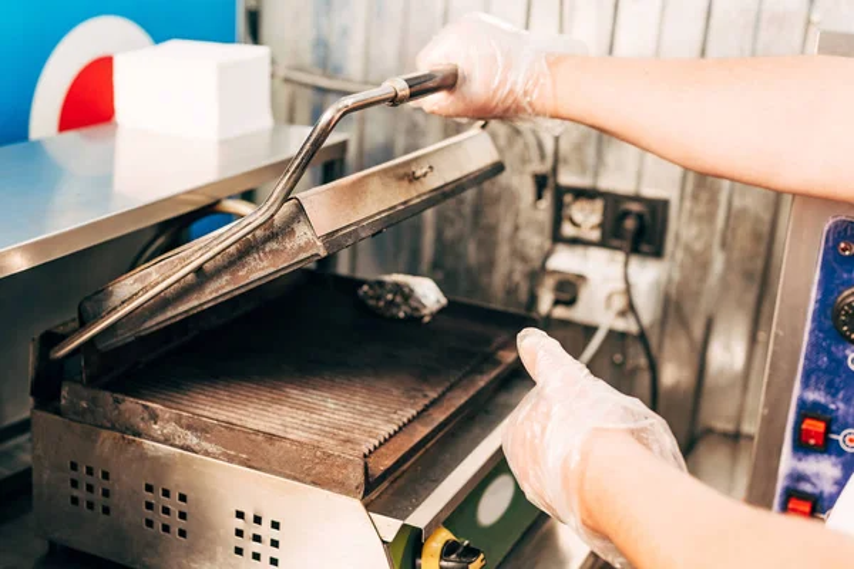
### How far away does the grill press machine sit from the point where this was shot?
[a] 1.45 m
[b] 2.50 m
[c] 4.31 m
[a]

### What is the depth value of point [846, 275]?
[a] 0.35 m
[b] 0.71 m
[c] 2.96 m
[d] 1.45 m
[d]

### Point [100, 63] or point [77, 225], farther from camera?
[a] point [77, 225]
[b] point [100, 63]
[b]

### is point [793, 463] further away than 3 m from cam
[a] No
[b] Yes
[a]

### What's the distance between point [793, 463] and the grill press machine at [283, 390]?
[a] 0.93 m
[b] 0.53 m
[b]

